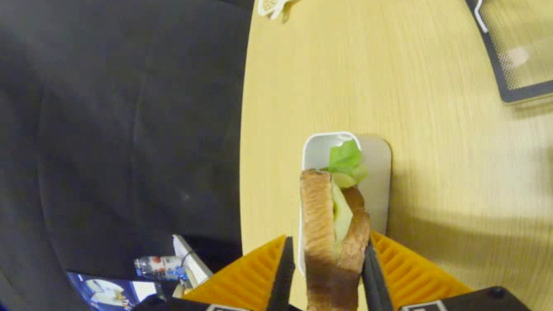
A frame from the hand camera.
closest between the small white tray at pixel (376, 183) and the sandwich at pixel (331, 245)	The sandwich.
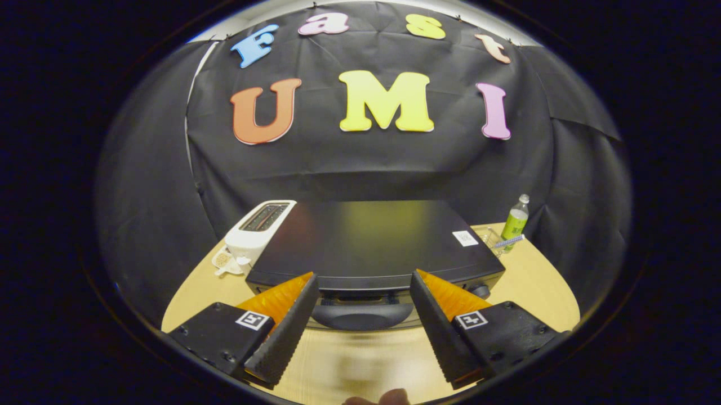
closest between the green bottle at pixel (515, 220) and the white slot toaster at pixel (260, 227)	The white slot toaster.
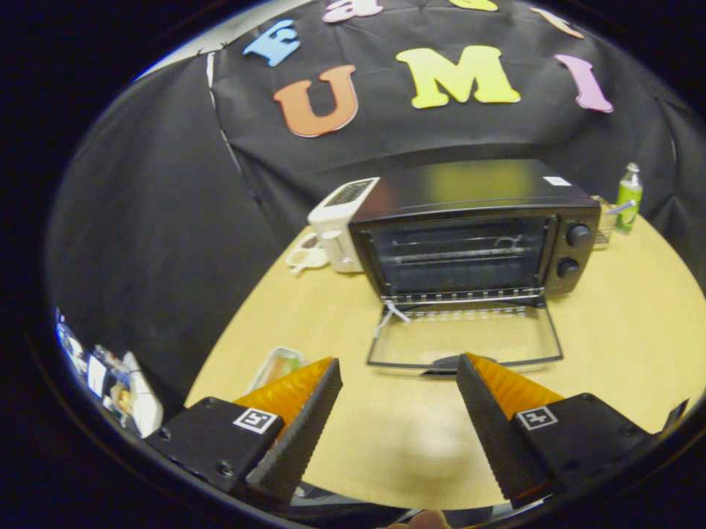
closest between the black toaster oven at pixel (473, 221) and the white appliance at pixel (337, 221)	The black toaster oven.
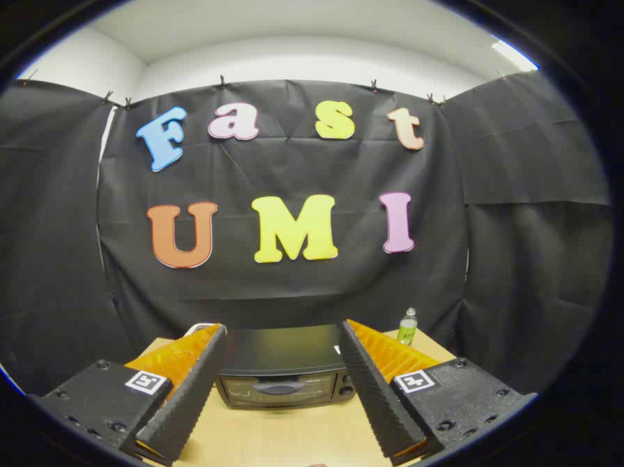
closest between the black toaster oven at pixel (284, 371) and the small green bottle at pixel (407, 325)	The black toaster oven.
